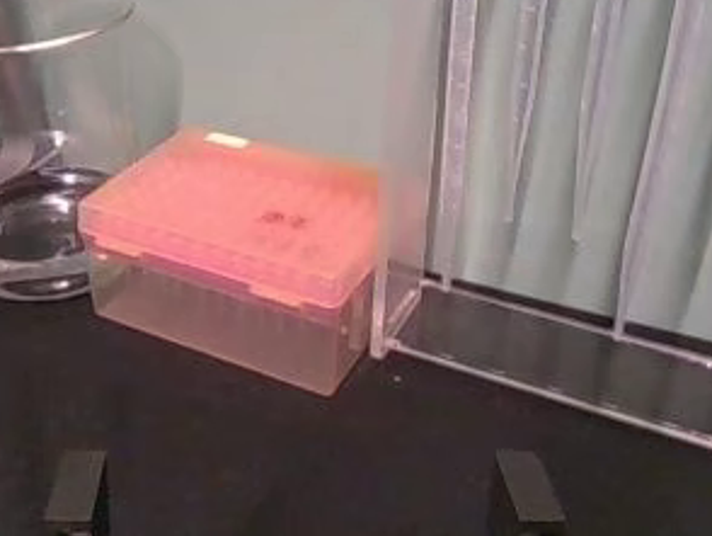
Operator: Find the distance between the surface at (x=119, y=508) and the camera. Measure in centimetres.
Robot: 30.9
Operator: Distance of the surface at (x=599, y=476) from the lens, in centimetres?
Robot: 33.3
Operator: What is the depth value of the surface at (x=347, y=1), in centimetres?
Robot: 38.1
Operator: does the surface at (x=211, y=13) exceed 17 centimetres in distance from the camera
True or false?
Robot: true
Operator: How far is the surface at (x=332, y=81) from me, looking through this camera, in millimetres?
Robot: 401
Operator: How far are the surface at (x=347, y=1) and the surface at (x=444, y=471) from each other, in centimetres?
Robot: 18.5
